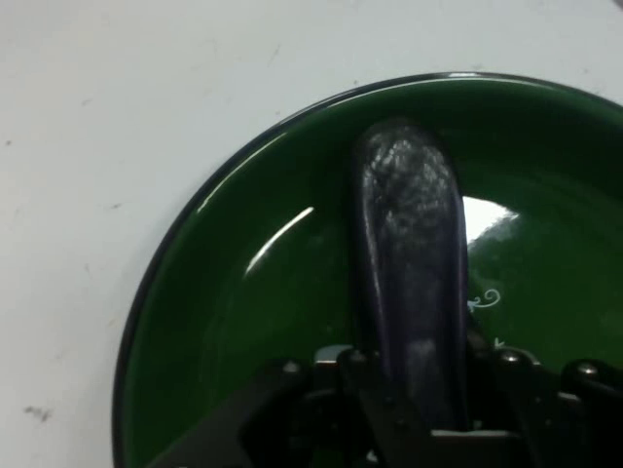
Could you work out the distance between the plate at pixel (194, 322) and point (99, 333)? 4.7 cm
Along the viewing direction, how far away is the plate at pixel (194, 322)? 21.6 cm
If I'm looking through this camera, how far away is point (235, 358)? 21.9 cm
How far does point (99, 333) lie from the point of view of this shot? 23.6 cm
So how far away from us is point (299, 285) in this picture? 23.0 cm
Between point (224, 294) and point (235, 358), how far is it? 2.4 cm
